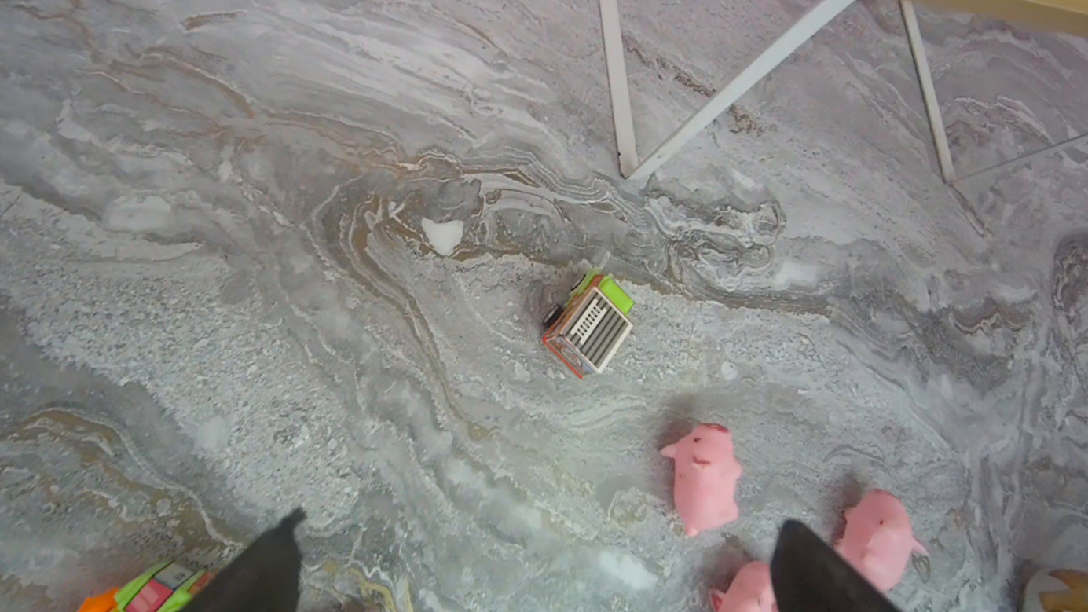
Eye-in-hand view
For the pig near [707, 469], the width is 3.3 centimeters.
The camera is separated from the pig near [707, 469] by 25.3 centimeters.
